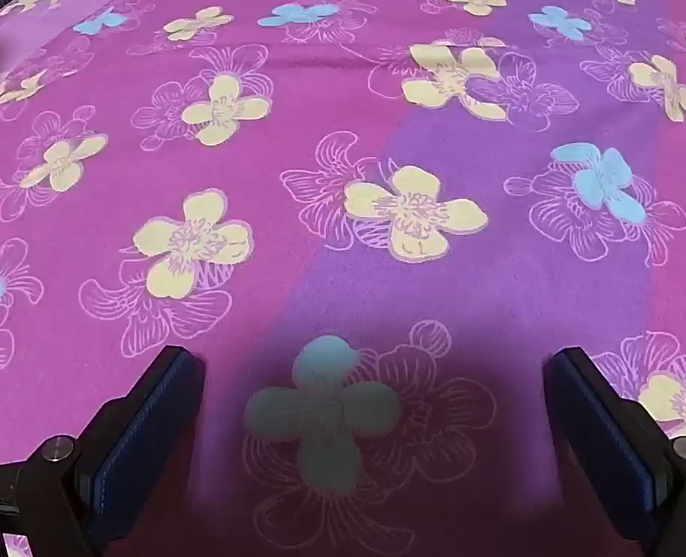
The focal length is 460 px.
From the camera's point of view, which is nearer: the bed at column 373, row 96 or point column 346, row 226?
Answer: Point column 346, row 226
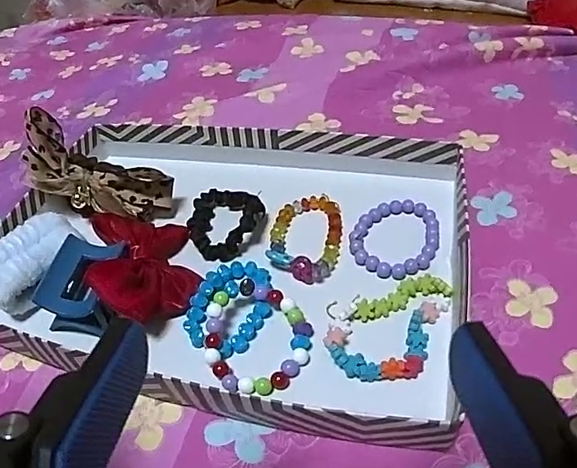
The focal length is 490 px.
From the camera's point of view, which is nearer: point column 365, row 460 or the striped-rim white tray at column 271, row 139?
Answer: Point column 365, row 460
